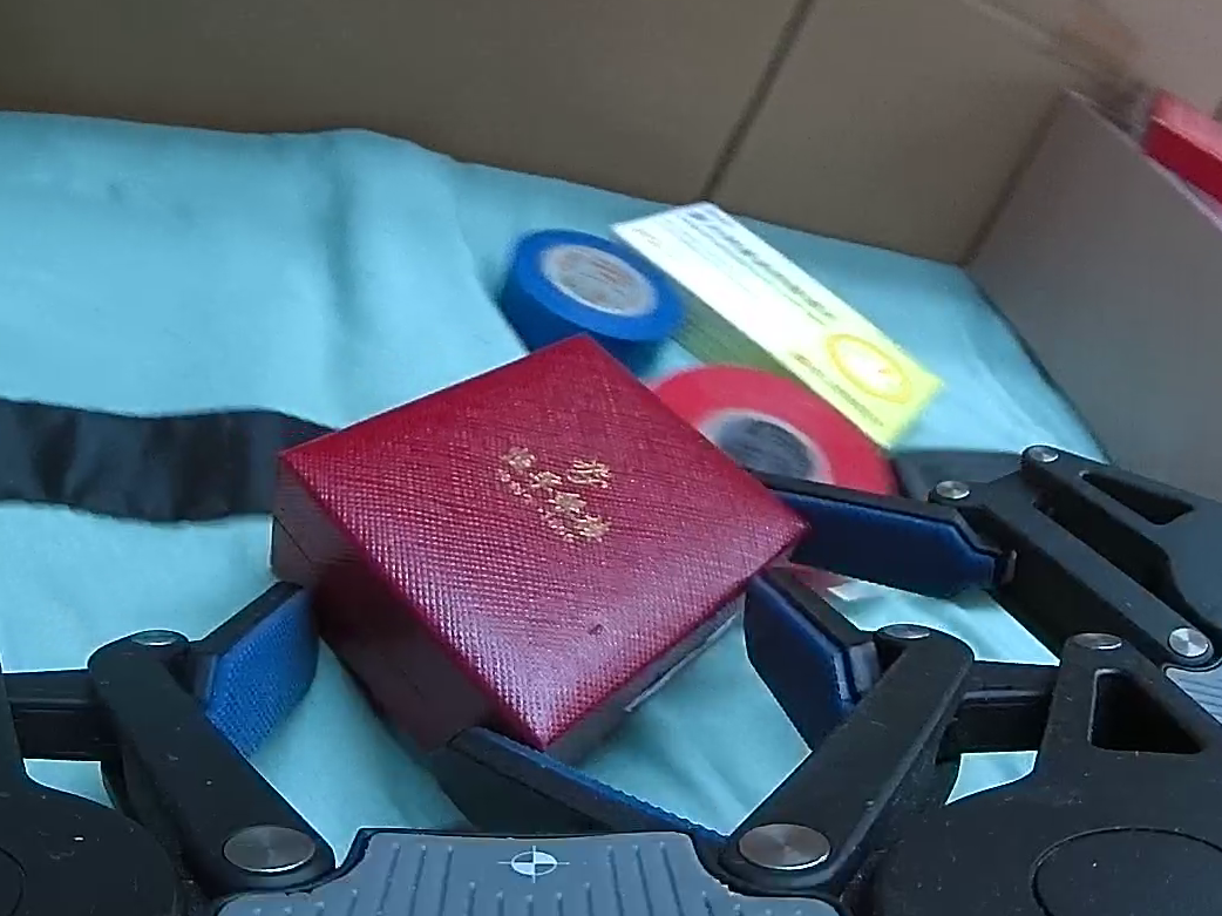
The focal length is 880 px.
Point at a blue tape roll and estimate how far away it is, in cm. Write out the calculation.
Position in the image: (565, 284)
Edge pixels: (506, 280), (680, 316)
Apparent size = sqrt((680 - 506)^2 + (316 - 280)^2) = 178 px
Real size: about 5.7 cm
Depth = focal length * real size / apparent size = 880 * 5.7 / 178 = 28.2 cm
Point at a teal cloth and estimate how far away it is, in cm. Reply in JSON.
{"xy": [129, 269], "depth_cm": 23.2}
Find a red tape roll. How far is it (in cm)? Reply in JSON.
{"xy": [768, 421], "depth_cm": 23.7}
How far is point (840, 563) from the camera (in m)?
0.17
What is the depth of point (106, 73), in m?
0.27
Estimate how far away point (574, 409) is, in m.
0.16
